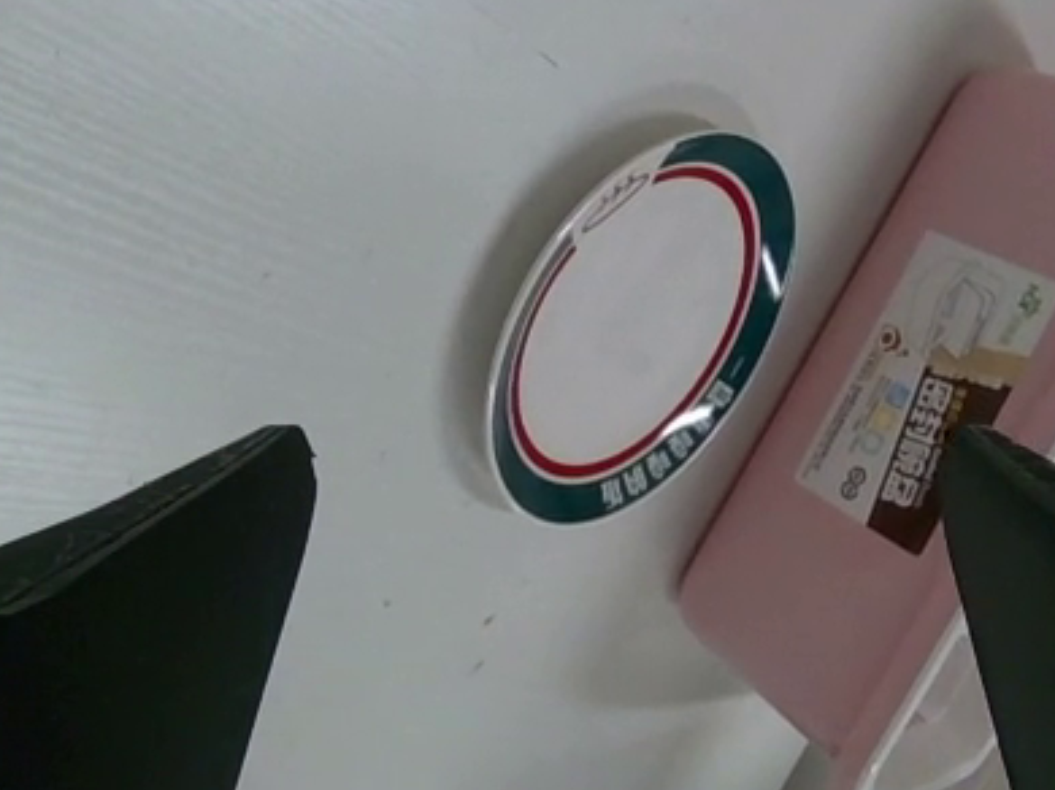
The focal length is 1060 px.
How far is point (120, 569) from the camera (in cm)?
9.9
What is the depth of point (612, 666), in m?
0.584
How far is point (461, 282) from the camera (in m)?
0.361
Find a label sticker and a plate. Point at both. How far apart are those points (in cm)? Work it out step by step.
Label sticker: at (961, 323), depth ≈ 53.1 cm
Plate: at (637, 336), depth ≈ 44.6 cm
Offset in the image plane ≈ 16.1 cm
Depth offset = 53.1 - 44.6 = 8.5 cm
Total distance = √(offset in the image plane² + depth offset²) = √(16.1² + 8.5²) = 18.2 cm
